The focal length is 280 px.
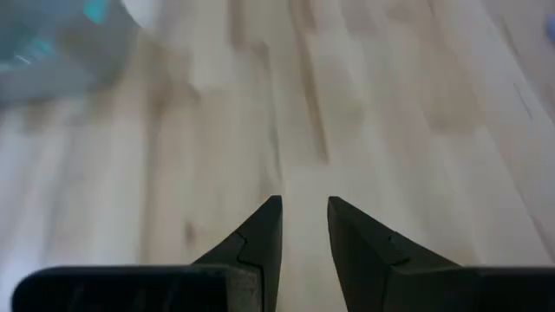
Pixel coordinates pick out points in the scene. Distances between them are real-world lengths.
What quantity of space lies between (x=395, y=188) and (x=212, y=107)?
0.19m

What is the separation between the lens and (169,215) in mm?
250

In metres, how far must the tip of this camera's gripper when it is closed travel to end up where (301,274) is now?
0.12

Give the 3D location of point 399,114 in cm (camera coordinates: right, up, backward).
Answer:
(10.6, 3.9, -24.9)

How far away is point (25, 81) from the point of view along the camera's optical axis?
31.0cm

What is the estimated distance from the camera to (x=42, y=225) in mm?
269

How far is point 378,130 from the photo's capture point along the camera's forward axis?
0.25 metres

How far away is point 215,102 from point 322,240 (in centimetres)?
17.4

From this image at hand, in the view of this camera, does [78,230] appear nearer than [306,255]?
No

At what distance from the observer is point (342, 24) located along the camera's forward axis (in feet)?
1.00

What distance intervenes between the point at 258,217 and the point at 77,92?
1.172 feet

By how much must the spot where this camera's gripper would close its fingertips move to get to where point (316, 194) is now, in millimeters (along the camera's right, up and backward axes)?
(20, -11, -124)

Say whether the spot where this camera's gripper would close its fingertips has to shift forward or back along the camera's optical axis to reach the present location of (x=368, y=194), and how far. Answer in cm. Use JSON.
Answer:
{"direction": "forward", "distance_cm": 11.7}

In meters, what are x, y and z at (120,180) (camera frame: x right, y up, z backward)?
(-0.156, -0.022, -0.274)

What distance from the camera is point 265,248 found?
65 millimetres

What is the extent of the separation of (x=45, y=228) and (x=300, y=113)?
26.8 cm

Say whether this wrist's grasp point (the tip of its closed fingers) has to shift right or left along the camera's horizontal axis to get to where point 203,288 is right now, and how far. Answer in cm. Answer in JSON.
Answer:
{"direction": "left", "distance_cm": 2.0}

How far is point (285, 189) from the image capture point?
0.789 feet

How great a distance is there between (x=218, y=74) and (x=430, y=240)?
0.839 feet

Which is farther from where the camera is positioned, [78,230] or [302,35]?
[302,35]

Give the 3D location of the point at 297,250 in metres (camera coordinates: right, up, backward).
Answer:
(0.013, -0.071, -0.219)

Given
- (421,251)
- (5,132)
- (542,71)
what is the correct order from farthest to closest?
1. (5,132)
2. (542,71)
3. (421,251)

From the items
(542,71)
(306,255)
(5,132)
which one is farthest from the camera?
(5,132)

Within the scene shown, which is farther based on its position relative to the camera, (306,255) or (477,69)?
(477,69)

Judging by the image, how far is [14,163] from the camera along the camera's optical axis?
1.012 ft

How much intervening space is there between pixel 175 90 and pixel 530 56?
344mm

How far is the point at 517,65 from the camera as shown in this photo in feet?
0.81
